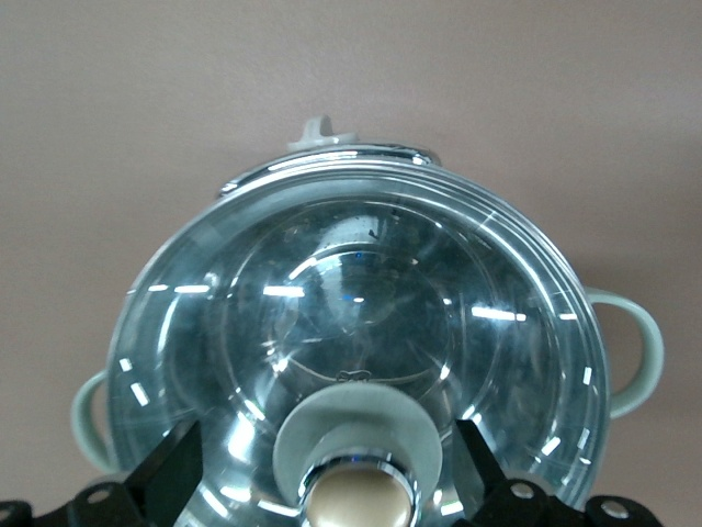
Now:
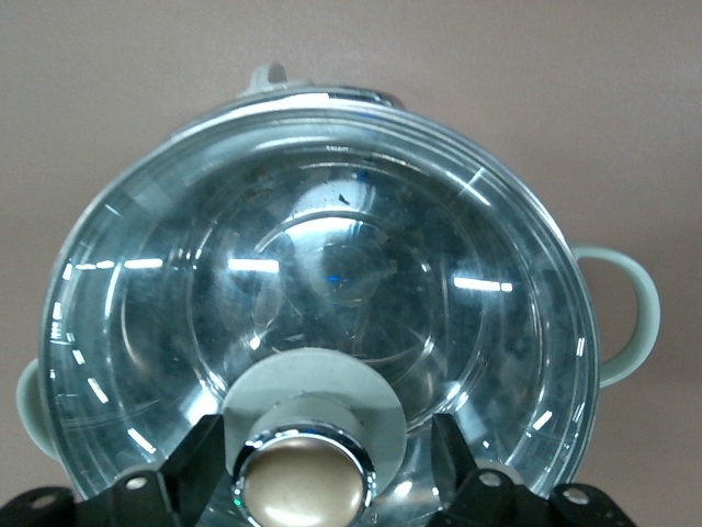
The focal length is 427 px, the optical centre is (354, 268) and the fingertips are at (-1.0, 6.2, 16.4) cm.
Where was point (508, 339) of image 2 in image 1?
[519, 368]
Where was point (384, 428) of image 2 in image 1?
[422, 449]
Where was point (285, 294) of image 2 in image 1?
[313, 319]
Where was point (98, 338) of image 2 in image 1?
[156, 358]
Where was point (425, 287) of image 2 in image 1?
[442, 315]
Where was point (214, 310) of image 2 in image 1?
[248, 329]
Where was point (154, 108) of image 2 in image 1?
[194, 139]
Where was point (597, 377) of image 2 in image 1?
[608, 410]
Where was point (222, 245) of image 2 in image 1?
[259, 272]
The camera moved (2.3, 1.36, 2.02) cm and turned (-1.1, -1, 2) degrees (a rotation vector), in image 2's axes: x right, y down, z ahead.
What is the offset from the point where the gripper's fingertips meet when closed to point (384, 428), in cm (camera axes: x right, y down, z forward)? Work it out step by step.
Same point in image 1: (422, 449)
Lens distortion: small
With the camera's turn undone = (422, 449) rotated by (1.1, 1, -2) degrees = (435, 437)
Disparity in x = 435 - 384 = 51 px
Pixels from centre = 435 - 354 = 81 px
Depth = (focal length * move right - pixels from centre * move ahead) / disparity = (427 * 2.3 - 81 * 2.02) / 51 = (982.1 - 163.62) / 51 = 818.48 / 51 = 16.0 cm
Right of the camera = (x - centre x) * depth / focal length = (384 - 354) * 16.0 / 427 = 1.1 cm
Down from the camera = (y - centre y) * depth / focal length = (428 - 268) * 16.0 / 427 = 6.0 cm
From the fingertips = (right, down, depth) - fingertips = (1.1, 6.0, 16.0) - (-1.0, 6.2, 16.4) = (2.1, -0.2, -0.4) cm
Between the fingers? maybe
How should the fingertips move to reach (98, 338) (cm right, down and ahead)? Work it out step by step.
Same point in image 1: (156, 358)
Lens distortion: small
With the camera's turn undone = (156, 358) rotated by (1.1, 1, -2) degrees = (169, 355)
Disparity in x = 169 - 98 = 71 px
Pixels from centre = 169 - 354 = -185 px
Depth = (focal length * move right - pixels from centre * move ahead) / disparity = (427 * 2.3 - (-185) * 2.02) / 71 = (982.1 - (-373.7)) / 71 = 1355.8 / 71 = 19.1 cm
Right of the camera ≈ -11.6 cm
Down from the camera ≈ 3.2 cm
From the fingertips = (right, down, depth) - fingertips = (-11.6, 3.2, 19.1) - (-1.0, 6.2, 16.4) = (-10.6, -3.0, 2.7) cm
Between the fingers? no
